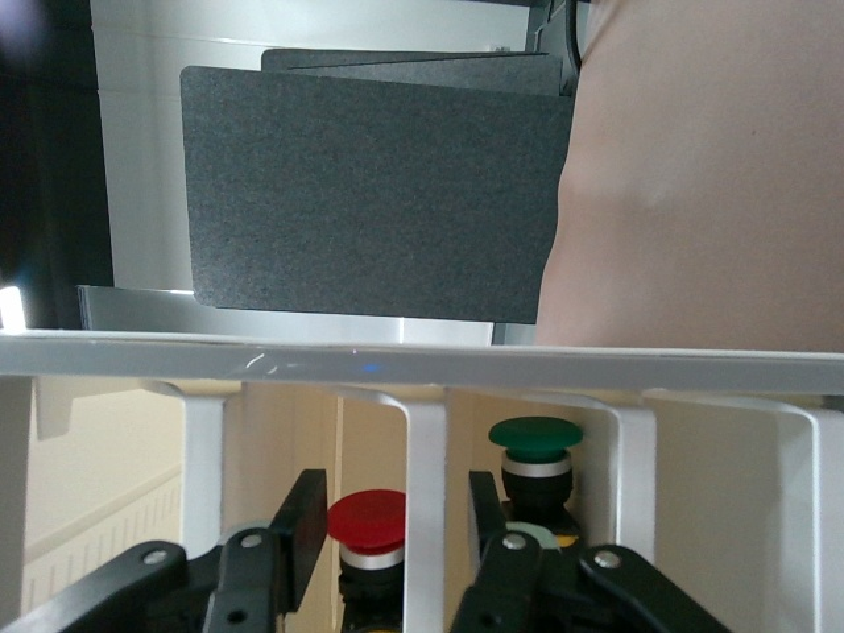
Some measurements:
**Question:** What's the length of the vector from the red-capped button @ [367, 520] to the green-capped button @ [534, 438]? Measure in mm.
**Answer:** 72 mm.

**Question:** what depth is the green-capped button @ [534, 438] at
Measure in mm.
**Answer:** 203 mm.

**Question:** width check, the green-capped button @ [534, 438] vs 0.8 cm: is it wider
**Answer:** Yes.

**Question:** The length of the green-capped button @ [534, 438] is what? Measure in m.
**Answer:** 0.036 m.

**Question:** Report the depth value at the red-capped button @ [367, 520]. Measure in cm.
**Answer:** 19.6 cm.

